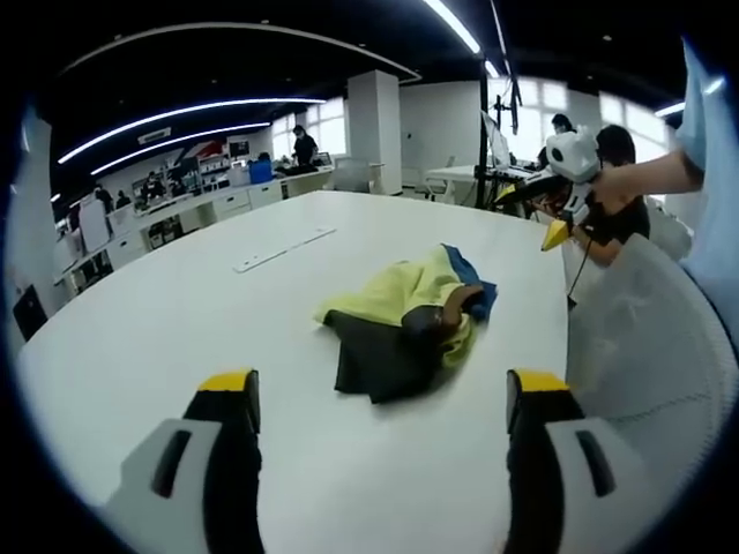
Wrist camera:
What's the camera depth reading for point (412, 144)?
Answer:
About 482 centimeters from the camera.
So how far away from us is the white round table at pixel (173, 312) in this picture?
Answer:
Roughly 32 centimeters from the viewpoint.
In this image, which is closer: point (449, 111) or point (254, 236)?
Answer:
Looks like point (254, 236).
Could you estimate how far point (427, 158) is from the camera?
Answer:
476 centimeters.
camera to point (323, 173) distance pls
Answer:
About 286 centimeters from the camera.
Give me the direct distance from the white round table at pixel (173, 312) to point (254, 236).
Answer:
Approximately 38 centimeters.
